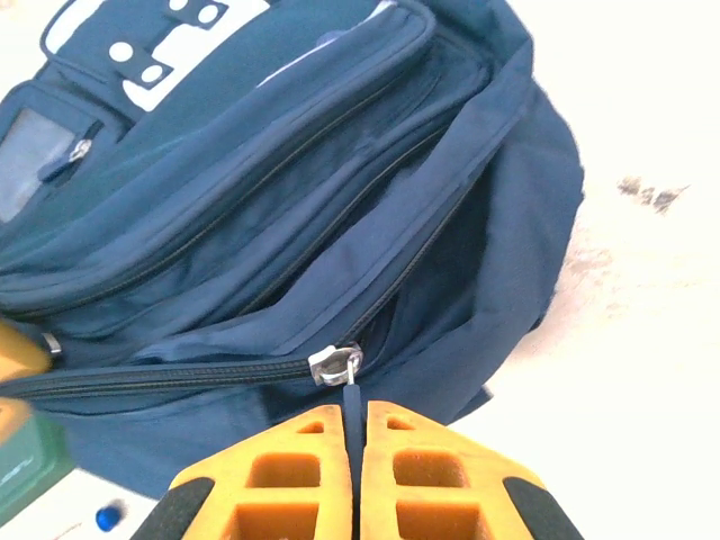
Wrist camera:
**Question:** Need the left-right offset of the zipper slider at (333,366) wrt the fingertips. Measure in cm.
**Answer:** 0.7 left

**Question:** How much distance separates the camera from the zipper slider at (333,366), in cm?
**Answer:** 11.5

